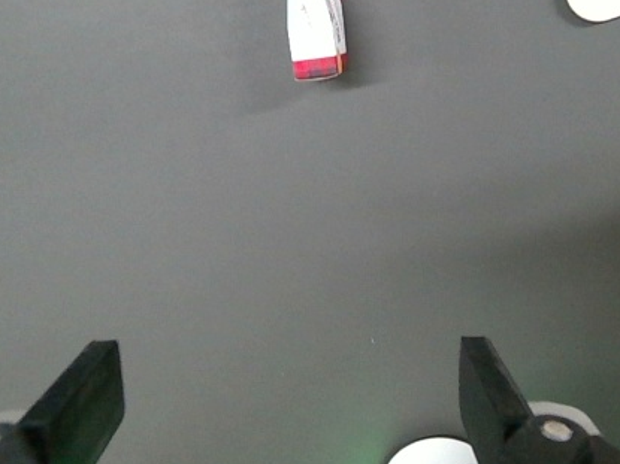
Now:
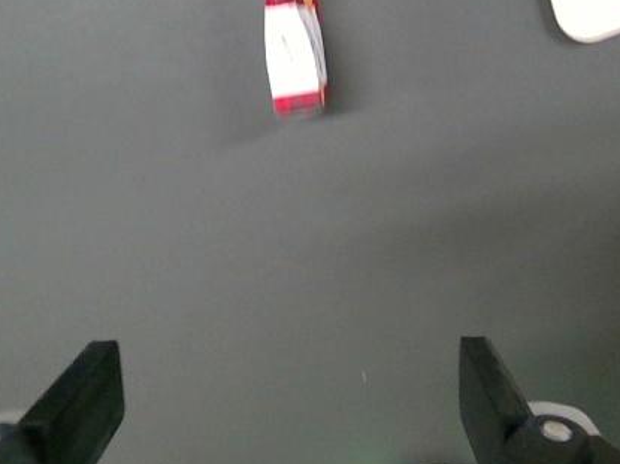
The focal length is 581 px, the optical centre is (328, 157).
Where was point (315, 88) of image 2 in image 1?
[333, 55]
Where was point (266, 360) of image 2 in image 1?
[280, 319]
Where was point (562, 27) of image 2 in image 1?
[573, 8]
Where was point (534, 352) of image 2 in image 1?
[537, 325]
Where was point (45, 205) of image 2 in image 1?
[82, 162]
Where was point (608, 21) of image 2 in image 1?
[618, 3]
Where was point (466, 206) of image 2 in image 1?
[475, 179]
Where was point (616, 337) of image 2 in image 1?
[619, 315]
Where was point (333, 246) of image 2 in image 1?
[347, 212]
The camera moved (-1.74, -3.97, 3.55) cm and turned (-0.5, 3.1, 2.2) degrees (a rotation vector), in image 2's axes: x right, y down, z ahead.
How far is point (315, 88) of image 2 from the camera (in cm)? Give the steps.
Same point in image 1: (333, 55)
Lens distortion: small
With the camera's turn undone = (333, 55) rotated by (0.5, -3.1, -2.2) degrees = (298, 50)
Shift in y = 50 − 88 = -38 px
Pixels from centre = 50 − 157 = -107 px
Depth = (focal length × move down − pixels from centre × move ahead) / shift = (581 × (-3.97) − (-107) × 3.55) / (-38) = (-2306.57 − (-379.85)) / (-38) = -1926.72 / (-38) = 50.7 cm
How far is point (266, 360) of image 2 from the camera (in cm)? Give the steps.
Same point in image 1: (280, 319)
Lens distortion: small
With the camera's turn undone = (280, 319) rotated by (0.5, -3.1, -2.2) degrees = (255, 317)
Shift in y = 317 − 360 = -43 px
Pixels from centre = 317 − 157 = 160 px
Depth = (focal length × move down − pixels from centre × move ahead) / shift = (581 × (-3.97) − 160 × 3.55) / (-43) = (-2306.57 − 568) / (-43) = -2874.57 / (-43) = 66.9 cm
